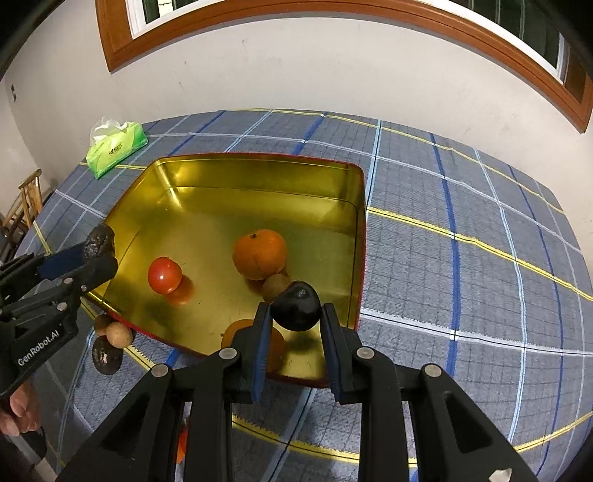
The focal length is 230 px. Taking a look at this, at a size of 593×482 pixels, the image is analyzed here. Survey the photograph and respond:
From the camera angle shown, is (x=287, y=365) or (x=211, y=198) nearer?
(x=287, y=365)

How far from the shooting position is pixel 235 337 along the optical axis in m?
0.089

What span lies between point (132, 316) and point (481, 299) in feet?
1.069

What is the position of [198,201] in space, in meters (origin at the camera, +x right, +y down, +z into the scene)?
(-0.111, -0.057, 0.240)

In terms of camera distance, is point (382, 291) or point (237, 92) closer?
point (382, 291)

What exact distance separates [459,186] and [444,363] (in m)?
0.241

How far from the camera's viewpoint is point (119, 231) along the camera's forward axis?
188 millimetres

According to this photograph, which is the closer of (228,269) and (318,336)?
(318,336)

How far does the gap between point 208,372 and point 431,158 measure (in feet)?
1.228

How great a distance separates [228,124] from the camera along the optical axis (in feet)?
1.181

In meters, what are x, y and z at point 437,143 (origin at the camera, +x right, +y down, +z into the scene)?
(0.254, -0.193, 0.318)

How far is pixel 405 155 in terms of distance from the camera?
0.289 metres

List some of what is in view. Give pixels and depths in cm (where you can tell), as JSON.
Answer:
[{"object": "green tissue pack", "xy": [116, 148], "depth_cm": 31.0}, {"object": "gold metal tray", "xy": [259, 178], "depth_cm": 22.7}, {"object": "smooth dark fruit", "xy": [296, 305], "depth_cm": 11.2}, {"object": "dark wrinkled fruit", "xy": [98, 237]}, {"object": "red tomato", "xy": [164, 275], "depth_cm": 16.1}, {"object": "small brown fruit", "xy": [275, 287]}]

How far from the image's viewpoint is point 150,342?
0.498ft

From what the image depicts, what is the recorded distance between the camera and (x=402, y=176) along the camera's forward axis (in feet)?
0.847

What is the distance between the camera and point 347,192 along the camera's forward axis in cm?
21.5

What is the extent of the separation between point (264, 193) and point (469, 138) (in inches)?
20.76

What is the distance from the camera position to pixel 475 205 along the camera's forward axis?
9.07 inches
